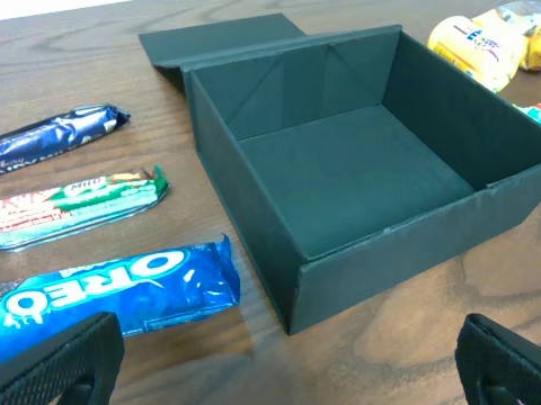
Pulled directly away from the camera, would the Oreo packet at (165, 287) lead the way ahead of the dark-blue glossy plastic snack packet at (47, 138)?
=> No
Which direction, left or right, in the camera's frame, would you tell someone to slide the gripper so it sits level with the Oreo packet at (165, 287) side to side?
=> Left
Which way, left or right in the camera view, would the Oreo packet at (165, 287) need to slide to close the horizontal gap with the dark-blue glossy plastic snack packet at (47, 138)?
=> Left
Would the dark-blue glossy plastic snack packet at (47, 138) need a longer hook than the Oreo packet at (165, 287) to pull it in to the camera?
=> Yes
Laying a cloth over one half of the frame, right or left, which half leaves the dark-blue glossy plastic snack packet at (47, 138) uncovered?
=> Right
